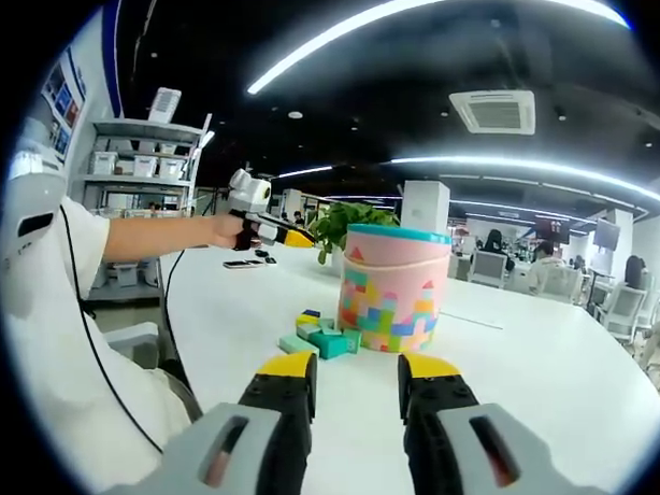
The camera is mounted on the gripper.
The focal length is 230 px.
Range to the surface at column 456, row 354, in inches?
Approximately 12.7 in.

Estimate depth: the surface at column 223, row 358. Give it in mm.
265 mm from the camera.

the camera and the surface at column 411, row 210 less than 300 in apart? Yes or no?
yes

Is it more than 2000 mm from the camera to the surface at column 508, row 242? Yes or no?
yes

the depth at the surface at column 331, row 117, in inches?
I'd estimate 123.5 in.

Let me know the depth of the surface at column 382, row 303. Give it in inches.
I'd estimate 13.2 in.

